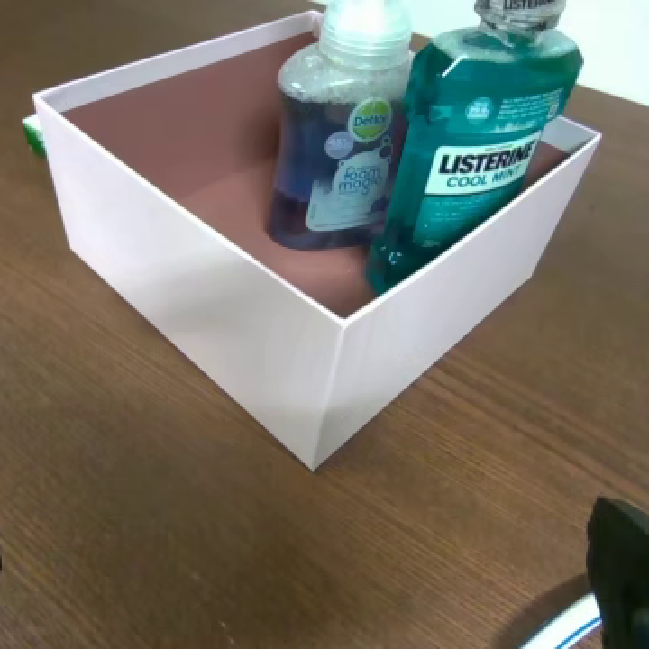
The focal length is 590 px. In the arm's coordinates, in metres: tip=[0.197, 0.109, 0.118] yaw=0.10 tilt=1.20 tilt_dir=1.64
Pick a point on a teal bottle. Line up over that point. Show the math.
Teal bottle: at (496, 69)
Spot straight below the gripper: below the image
Gap right in the image ≈ 0.085 m
Gap up in the image ≈ 0.192 m
Image right, in the arm's axes = (cos(yaw), sin(yaw)) = (cos(0.10), sin(0.10)) = (0.995, 0.100)
Image up, in the arm's axes = (-sin(yaw), cos(yaw)) = (-0.100, 0.995)
Move = gap right × image right + gap up × image up = 0.085 × (0.995, 0.100) + 0.192 × (-0.100, 0.995) = (0.065, 0.200) m
New position = tip + move = (0.197, 0.109) + (0.065, 0.200) = (0.262, 0.309) m
Distance to move = √(0.065² + 0.200²) = 0.210 m
Already lined up (within 0.02 m)? 0.210 ≥ 0.02, so no
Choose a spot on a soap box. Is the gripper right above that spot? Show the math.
Soap box: at (161, 127)
Spot straight below the gripper: below the image
Gap right in the image ≈ -0.063 m
Gap up in the image ≈ 0.268 m
Image right, in the arm's axes = (cos(yaw), sin(yaw)) = (cos(0.10), sin(0.10)) = (0.995, 0.100)
Image up, in the arm's axes = (-sin(yaw), cos(yaw)) = (-0.100, 0.995)
Move = gap right × image right + gap up × image up = -0.063 × (0.995, 0.100) + 0.268 × (-0.100, 0.995) = (-0.089, 0.260) m
New position = tip + move = (0.197, 0.109) + (-0.089, 0.260) = (0.108, 0.369) m
Distance to move = √((-0.089)² + 0.260²) = 0.275 m
Lined up (within 0.02 m)? 0.275 ≥ 0.02, so no
